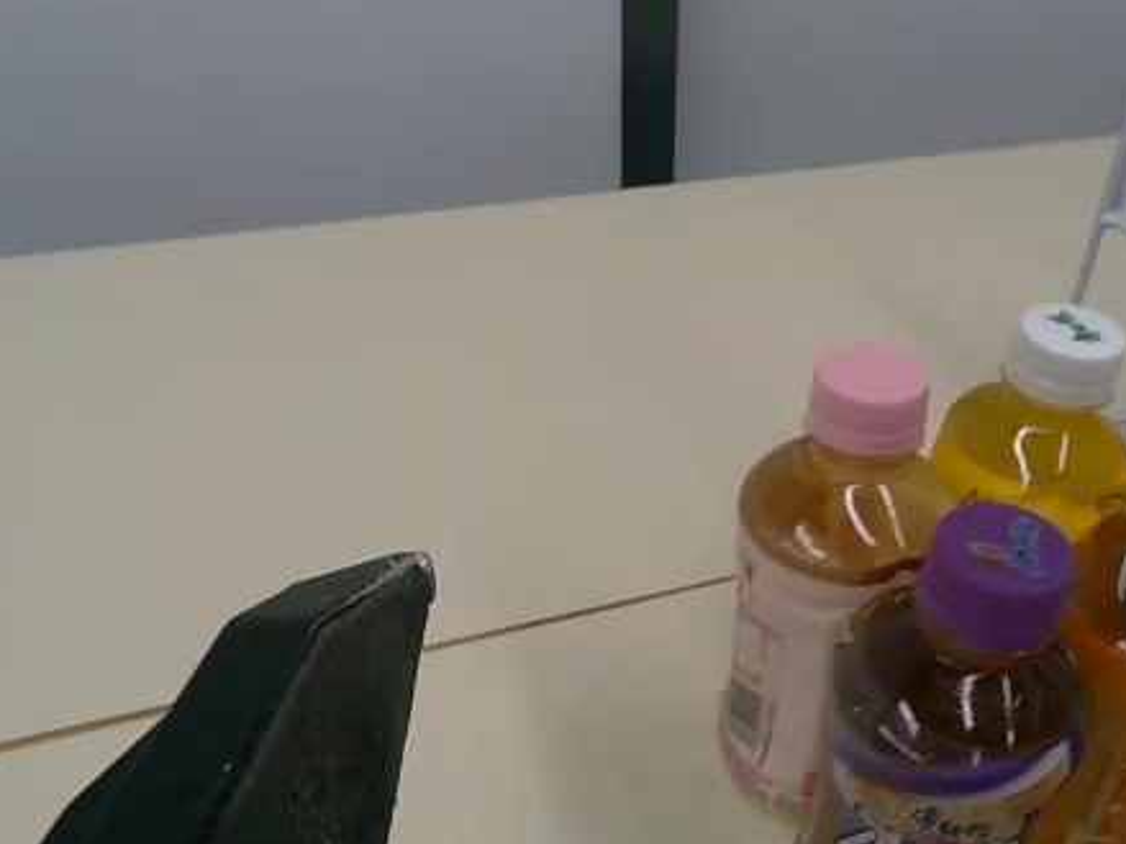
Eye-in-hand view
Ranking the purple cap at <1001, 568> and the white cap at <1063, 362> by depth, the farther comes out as the white cap.
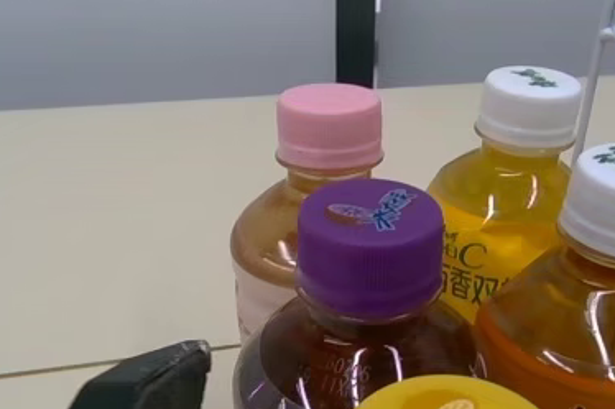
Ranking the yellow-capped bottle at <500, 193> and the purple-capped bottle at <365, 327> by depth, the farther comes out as the yellow-capped bottle.
